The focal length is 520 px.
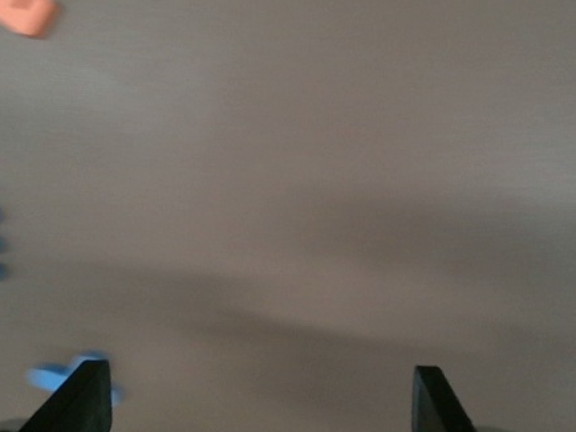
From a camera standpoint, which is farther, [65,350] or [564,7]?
[65,350]

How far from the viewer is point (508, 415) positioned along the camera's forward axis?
254 millimetres

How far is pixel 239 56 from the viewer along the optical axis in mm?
232

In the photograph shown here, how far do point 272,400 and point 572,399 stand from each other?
0.482 feet

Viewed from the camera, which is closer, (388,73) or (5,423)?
(388,73)

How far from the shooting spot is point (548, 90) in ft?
0.765

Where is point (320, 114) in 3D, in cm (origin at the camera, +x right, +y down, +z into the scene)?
(1.5, -4.7, 23.6)

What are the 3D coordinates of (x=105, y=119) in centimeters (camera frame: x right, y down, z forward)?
(-8.4, -4.5, 23.7)

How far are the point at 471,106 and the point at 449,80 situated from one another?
16 millimetres

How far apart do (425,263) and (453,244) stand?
1.6 centimetres

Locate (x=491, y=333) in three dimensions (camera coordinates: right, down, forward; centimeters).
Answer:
(9.8, 5.7, 24.8)

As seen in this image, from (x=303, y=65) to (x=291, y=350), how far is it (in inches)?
5.31

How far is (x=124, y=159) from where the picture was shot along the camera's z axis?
0.239m

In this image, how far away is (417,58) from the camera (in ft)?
0.761

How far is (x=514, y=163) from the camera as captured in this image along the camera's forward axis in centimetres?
23.8

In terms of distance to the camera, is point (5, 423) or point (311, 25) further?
point (5, 423)

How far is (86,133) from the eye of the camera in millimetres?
238

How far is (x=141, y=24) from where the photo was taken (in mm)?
231

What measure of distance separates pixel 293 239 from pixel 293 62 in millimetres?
82

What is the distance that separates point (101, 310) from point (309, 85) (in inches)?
5.72

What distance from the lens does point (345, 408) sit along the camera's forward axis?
0.832 feet
